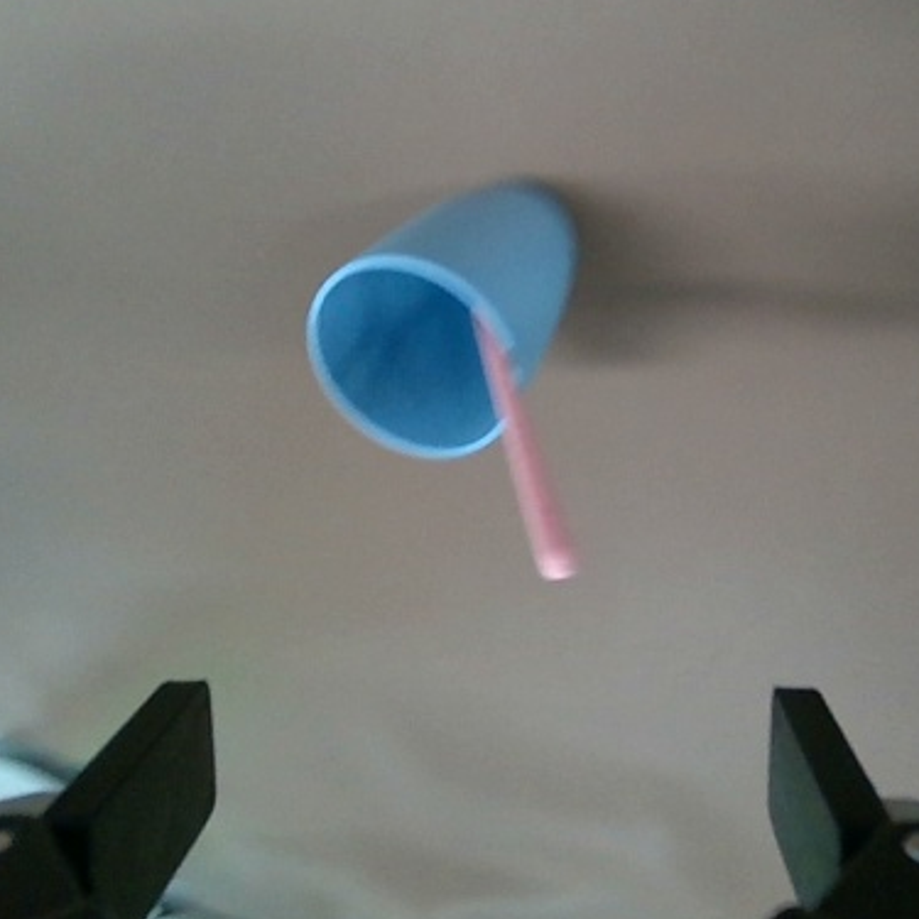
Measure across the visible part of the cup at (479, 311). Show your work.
Actual size ≈ 11.5 cm
Opposite edges: (338, 406), (575, 248)
Apparent size = √((575 - 338)² + (406 - 248)²) = 285 px
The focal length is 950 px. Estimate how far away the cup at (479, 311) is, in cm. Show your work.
Distance from the camera = focal length × actual size / apparent size = 950 × 11.5 / 285 = 38.3 cm
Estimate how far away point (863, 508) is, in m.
0.43
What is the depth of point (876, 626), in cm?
46.0
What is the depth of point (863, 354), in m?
0.39
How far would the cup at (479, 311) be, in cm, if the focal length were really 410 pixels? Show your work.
Distance from the camera = focal length × actual size / apparent size = 410 × 11.5 / 285 = 16.5 cm
